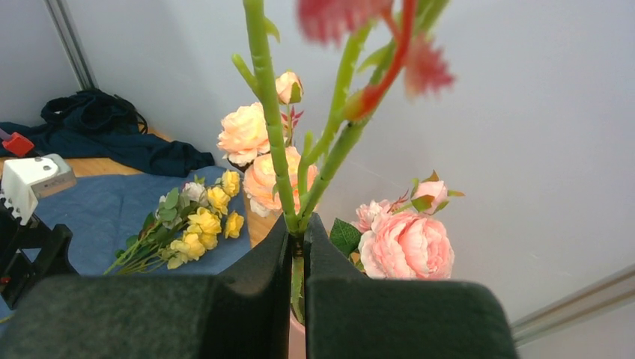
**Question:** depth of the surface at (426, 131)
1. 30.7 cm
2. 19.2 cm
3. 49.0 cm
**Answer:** 3

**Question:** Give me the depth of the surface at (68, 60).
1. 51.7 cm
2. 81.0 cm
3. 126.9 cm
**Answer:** 2

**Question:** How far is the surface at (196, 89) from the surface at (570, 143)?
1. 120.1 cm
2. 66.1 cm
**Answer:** 2

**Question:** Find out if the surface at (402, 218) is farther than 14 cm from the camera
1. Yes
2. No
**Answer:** 1

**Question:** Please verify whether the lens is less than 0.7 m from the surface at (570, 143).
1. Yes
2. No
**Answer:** 1

